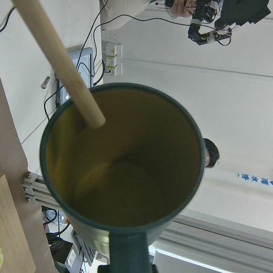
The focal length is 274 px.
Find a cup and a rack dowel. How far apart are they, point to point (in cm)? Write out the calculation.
Cup: pixel (119, 184), depth ~ 18.1 cm
Rack dowel: pixel (57, 55), depth ~ 11.7 cm
Difference in the image plane ~ 7.3 cm
Depth difference = 18.1 - 11.7 = 6.4 cm
Distance = sqrt(difference in the image plane**2 + depth difference**2) = sqrt(7.3**2 + 6.4**2) = 9.7 cm
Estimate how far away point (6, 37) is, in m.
0.585
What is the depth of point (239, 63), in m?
2.189
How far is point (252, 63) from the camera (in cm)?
215.9
